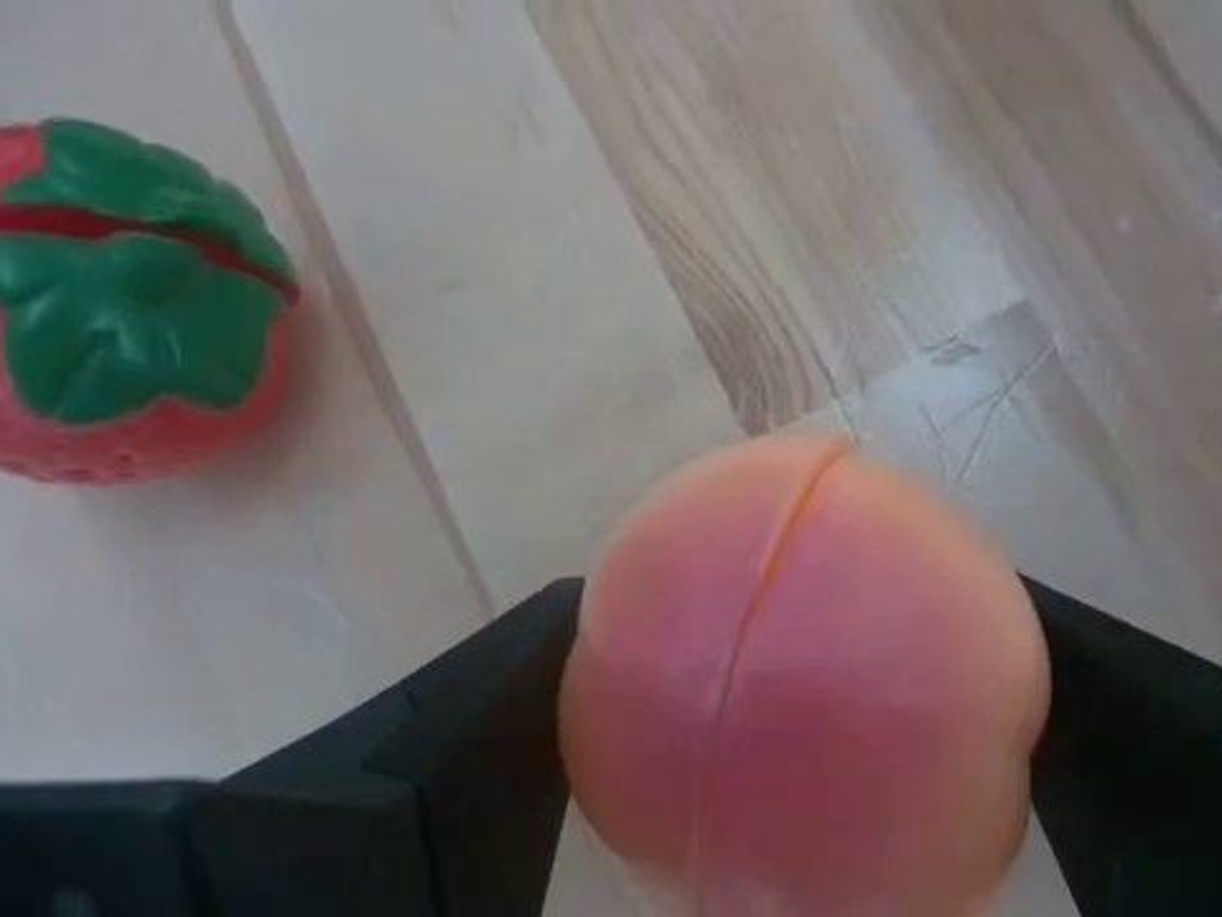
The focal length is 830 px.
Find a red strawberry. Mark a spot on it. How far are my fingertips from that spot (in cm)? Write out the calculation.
Where the fingertips would meet: at (787, 605), depth ≈ 10.9 cm
Red strawberry: at (90, 271), depth ≈ 9.2 cm
Ahead = object depth − fingertip depth = 9.2 − 10.9 = -1.7 cm
Right of the fingertips ≈ -8.0 cm
Down from the fingertips ≈ -4.0 cm
Straight-line distance = √(ahead² + right² + down²) = √((-1.7)² + (-8.0)² + (-4.0)²) = 9.1 cm
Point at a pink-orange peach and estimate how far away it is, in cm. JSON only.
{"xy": [810, 673], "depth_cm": 6.6}
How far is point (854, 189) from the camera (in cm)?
12.1
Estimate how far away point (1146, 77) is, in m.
0.118
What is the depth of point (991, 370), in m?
0.116
